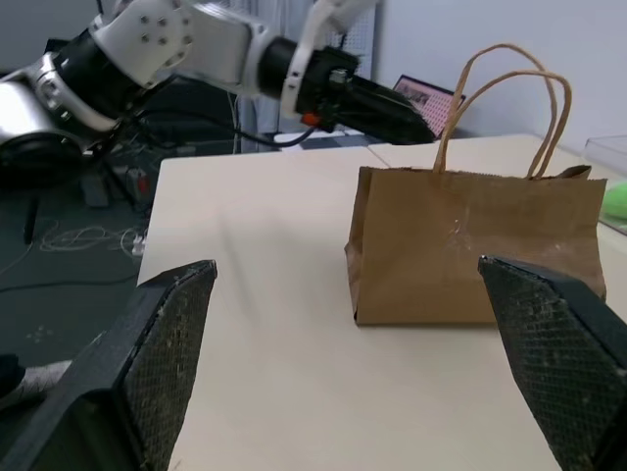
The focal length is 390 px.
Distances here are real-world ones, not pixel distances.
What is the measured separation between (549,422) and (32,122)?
1.084ft

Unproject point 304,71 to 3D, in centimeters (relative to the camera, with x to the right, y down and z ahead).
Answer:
(-0.3, -11.9, 28.1)

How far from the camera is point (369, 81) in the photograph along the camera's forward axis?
291 millimetres

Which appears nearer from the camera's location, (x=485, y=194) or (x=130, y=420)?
(x=130, y=420)

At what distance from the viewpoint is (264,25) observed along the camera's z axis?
0.949 ft

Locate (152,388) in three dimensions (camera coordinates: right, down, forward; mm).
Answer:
(-26, 26, 65)

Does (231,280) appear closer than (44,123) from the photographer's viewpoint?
No

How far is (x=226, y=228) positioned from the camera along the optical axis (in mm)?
487

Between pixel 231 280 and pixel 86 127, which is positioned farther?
pixel 231 280

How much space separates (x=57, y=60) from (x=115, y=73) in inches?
1.76

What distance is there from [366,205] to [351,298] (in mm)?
102

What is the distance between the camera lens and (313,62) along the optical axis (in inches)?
11.10

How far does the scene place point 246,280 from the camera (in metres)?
0.40

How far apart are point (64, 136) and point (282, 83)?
165 mm

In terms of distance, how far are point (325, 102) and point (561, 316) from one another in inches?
9.80

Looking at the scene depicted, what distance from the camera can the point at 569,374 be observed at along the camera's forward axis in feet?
0.22

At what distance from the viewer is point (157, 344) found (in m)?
0.07

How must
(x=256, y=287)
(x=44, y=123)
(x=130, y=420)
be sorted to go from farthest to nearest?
(x=256, y=287)
(x=44, y=123)
(x=130, y=420)

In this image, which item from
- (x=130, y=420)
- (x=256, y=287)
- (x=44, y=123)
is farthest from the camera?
(x=256, y=287)

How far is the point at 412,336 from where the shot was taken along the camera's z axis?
0.33 m

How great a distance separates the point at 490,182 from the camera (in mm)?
308

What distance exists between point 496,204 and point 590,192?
0.243 feet

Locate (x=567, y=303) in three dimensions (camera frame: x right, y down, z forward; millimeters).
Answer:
(47, 12, 69)
